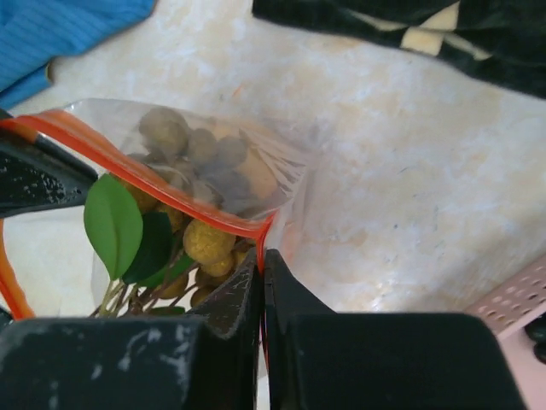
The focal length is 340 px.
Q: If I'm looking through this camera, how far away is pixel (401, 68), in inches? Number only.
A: 13.2
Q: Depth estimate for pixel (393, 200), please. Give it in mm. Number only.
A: 333
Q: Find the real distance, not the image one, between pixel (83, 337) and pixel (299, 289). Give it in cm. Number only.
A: 6.9
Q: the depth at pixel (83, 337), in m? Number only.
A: 0.032
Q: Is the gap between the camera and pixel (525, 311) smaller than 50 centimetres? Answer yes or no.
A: Yes.
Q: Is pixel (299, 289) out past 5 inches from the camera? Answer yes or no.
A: No.
